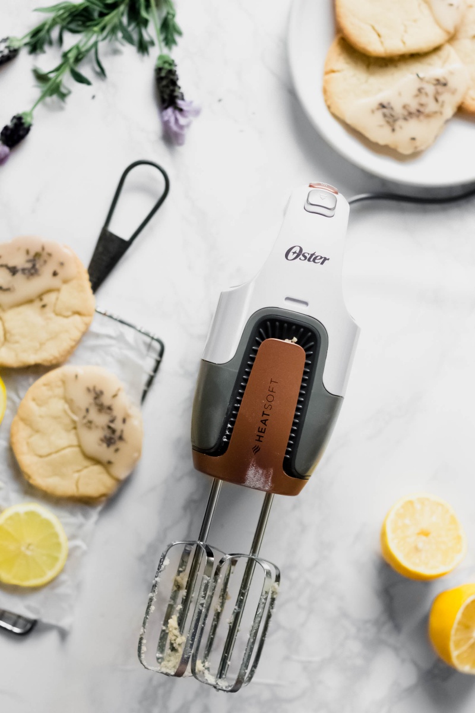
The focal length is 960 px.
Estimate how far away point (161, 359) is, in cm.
68.6
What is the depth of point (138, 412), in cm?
67.7
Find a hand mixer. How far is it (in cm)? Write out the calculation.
Position in the image: (256, 439)
Edge pixels: (195, 675), (323, 183)
Apparent size = √((323 - 195)² + (675 - 183)²) = 508 px
Physical size ≈ 31.6 cm
Distance = focal length · physical size / apparent size = 960 · 31.6 / 508 = 59.7 cm
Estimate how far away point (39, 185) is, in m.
0.690
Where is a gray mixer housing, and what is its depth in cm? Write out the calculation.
Position in the image: (227, 385)
Edge pixels: (195, 398), (342, 398)
Apparent size = 342 - 195 = 147 px
Physical size ≈ 9.2 cm
Distance = focal length · physical size / apparent size = 960 · 9.2 / 147 = 60.1 cm
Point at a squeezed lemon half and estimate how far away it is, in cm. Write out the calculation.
Position in the image: (422, 538)
Edge pixels: (396, 502), (448, 571)
Apparent size = √((448 - 396)² + (571 - 502)²) = 86 px
Physical size ≈ 6.0 cm
Distance = focal length · physical size / apparent size = 960 · 6.0 / 86 = 67.0 cm
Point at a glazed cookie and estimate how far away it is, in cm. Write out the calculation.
Position in the image: (395, 93)
Edge pixels: (323, 86), (461, 100)
Apparent size = √((461 - 323)² + (100 - 86)²) = 139 px
Physical size ≈ 9.9 cm
Distance = focal length · physical size / apparent size = 960 · 9.9 / 139 = 68.4 cm
